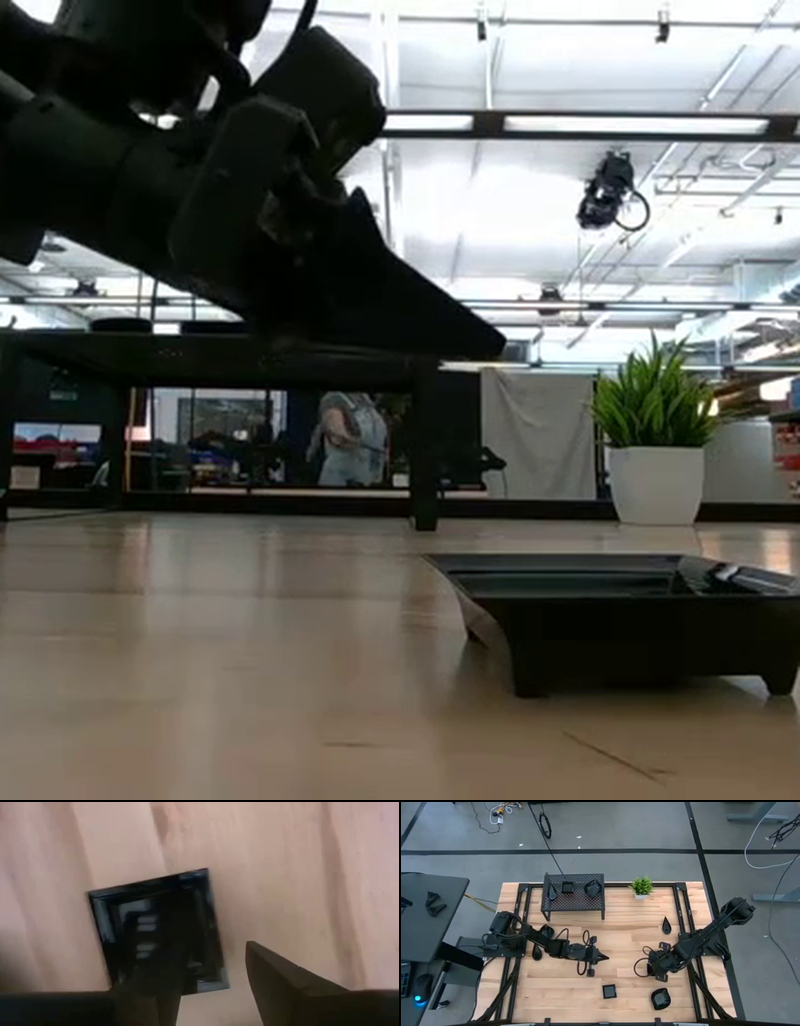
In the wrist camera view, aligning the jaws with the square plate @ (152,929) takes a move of 34 mm left and 12 mm up.
